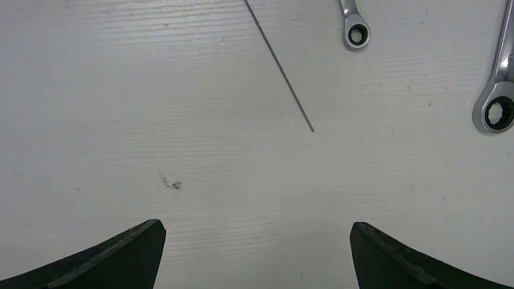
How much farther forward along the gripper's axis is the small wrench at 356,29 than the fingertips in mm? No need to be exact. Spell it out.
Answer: One hundred ninety-four millimetres.
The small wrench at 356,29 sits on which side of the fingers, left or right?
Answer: Right.
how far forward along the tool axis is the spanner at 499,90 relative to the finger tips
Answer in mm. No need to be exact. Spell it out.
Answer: One hundred sixty-seven millimetres.
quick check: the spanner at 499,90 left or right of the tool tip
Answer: Right.
